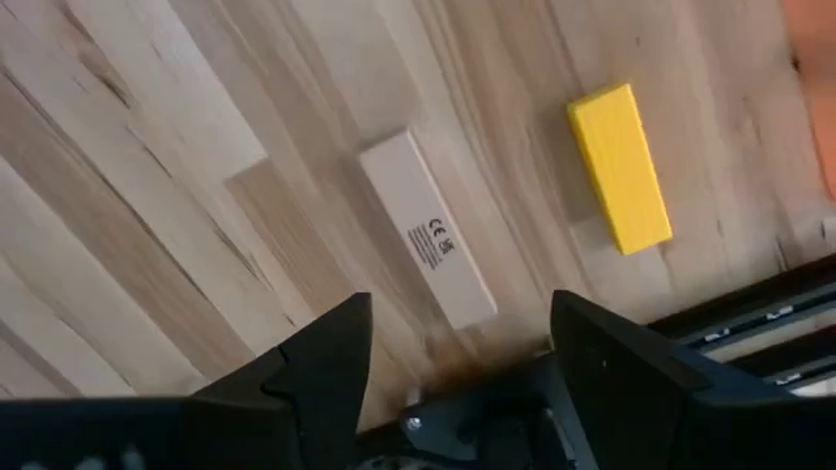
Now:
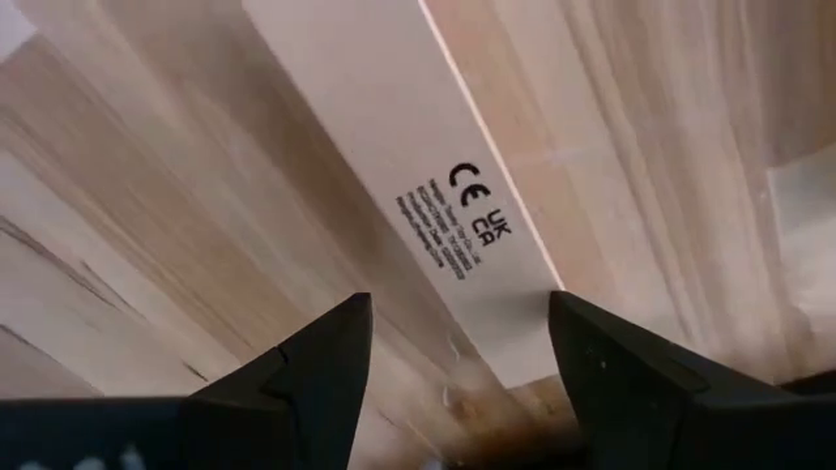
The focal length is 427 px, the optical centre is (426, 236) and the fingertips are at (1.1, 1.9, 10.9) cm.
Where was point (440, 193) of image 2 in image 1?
[425, 230]
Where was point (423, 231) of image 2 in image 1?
[418, 246]
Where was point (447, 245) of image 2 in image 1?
[428, 252]
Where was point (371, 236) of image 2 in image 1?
[392, 248]
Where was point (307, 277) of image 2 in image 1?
[359, 268]
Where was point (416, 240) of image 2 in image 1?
[414, 249]
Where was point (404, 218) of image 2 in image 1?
[409, 239]
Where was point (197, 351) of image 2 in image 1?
[292, 306]
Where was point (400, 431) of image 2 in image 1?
[396, 365]
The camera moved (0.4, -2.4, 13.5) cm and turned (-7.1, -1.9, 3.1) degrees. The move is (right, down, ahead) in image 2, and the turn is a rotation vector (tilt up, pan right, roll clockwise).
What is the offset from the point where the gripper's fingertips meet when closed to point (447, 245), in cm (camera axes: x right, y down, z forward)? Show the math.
In image 1: (428, 252)
Lens distortion: small
With the camera's turn undone = (428, 252) rotated by (7.1, 1.9, -3.1) degrees = (442, 198)
Disparity in y = 198 − 245 = -47 px
Pixels from centre = 198 − 236 = -38 px
Depth = (focal length × move down − pixels from centre × move ahead) / disparity = (427 × (-2.4) − (-38) × 13.5) / (-47) = (-1024.8 − (-513)) / (-47) = -511.8 / (-47) = 10.9 cm
Right of the camera = (x − centre x) × depth / focal length = (447 − 426) × 10.9 / 427 = 0.5 cm
Down from the camera = (y − centre y) × depth / focal length = (245 − 236) × 10.9 / 427 = 0.2 cm
From the fingertips = (right, down, depth) − fingertips = (0.5, 0.2, 10.9) − (1.1, 1.9, 10.9) = (-0.6, -1.7, 0.0) cm
Between the fingers? maybe
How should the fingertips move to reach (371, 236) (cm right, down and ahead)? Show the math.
In image 1: (392, 248)
Lens distortion: small
With the camera's turn undone = (392, 248) rotated by (7.1, 1.9, -3.1) degrees = (405, 196)
Disparity in y = 196 − 236 = -40 px
Pixels from centre = 196 − 236 = -40 px
Depth = (focal length × move down − pixels from centre × move ahead) / disparity = (427 × (-2.4) − (-40) × 13.5) / (-40) = (-1024.8 − (-540)) / (-40) = -484.8 / (-40) = 12.1 cm
Right of the camera = (x − centre x) × depth / focal length = (371 − 426) × 12.1 / 427 = -1.6 cm
Down from the camera = (y − centre y) × depth / focal length = (236 − 236) × 12.1 / 427 = 0.0 cm
From the fingertips = (right, down, depth) − fingertips = (-1.6, 0.0, 12.1) − (1.1, 1.9, 10.9) = (-2.7, -1.9, 1.2) cm
Between the fingers? no
